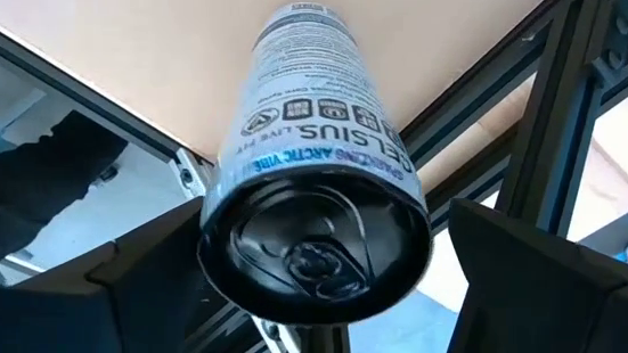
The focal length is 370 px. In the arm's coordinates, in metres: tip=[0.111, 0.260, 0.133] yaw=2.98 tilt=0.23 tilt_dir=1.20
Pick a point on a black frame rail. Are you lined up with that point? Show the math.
Black frame rail: pixel (551, 114)
Spot straight below the gripper: (331, 212)
Error right in the image ≈ 0.093 m
Error up in the image ≈ 0.004 m
Image right, in the arm's axes = (cos(yaw), sin(yaw)) = (cos(2.98), sin(2.98)) = (-0.987, 0.161)
Image up, in the arm's axes = (-sin(yaw), cos(yaw)) = (-0.161, -0.987)
Move = error right · image right + error up · image up = 0.093 · (-0.987, 0.161) + 0.004 · (-0.161, -0.987) = (-0.092, 0.011) m
Target = tip + move = (0.111, 0.260) + (-0.092, 0.011) = (0.019, 0.271) m
Length of the move = √((-0.092)² + 0.011²) = 0.093 m
Lined up (within 0.02 m)? 0.093 ≥ 0.02, so no
